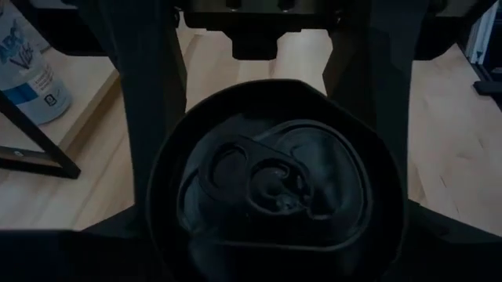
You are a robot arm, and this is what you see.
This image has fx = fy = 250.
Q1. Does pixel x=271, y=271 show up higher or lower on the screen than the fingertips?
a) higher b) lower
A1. b

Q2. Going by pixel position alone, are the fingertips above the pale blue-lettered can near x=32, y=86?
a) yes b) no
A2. b

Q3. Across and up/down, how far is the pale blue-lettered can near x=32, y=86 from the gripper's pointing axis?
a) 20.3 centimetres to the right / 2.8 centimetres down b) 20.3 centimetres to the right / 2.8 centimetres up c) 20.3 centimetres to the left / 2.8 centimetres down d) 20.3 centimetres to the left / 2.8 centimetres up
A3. d

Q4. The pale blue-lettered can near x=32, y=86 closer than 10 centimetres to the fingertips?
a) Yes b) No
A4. b

